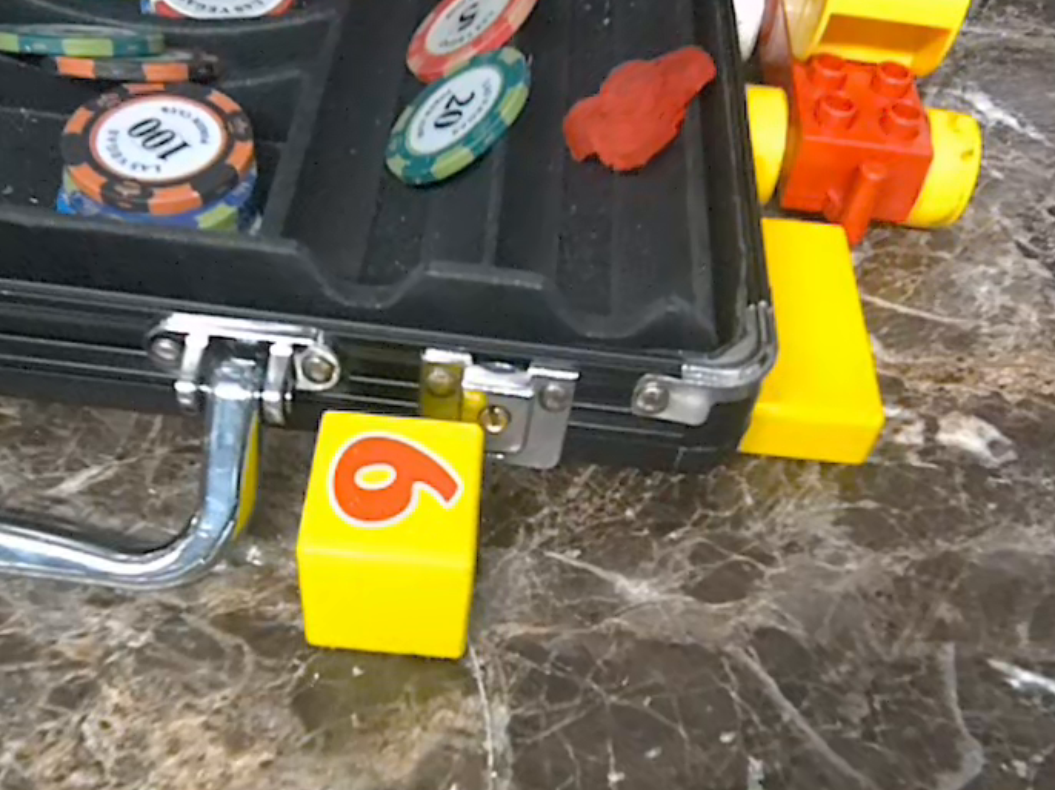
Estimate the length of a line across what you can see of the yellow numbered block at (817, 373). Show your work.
True size: about 5.1 cm
Opposite edges: (809, 459), (832, 225)
Size in the image = sqrt((832 - 809)^2 + (459 - 225)^2) = 235 px
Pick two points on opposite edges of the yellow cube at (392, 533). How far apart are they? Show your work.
True size: about 2.7 cm
Opposite edges: (299, 526), (476, 541)
Size in the image = sqrt((476 - 299)^2 + (541 - 526)^2) = 178 px
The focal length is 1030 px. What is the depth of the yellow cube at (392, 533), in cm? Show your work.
Depth = focal length * true size / size in the image = 1030 * 2.7 / 178 = 15.6 cm
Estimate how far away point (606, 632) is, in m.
0.189
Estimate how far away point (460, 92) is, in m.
0.233
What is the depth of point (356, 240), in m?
0.213
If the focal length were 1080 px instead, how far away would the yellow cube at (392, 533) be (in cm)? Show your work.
Depth = focal length * true size / size in the image = 1080 * 2.7 / 178 = 16.4 cm
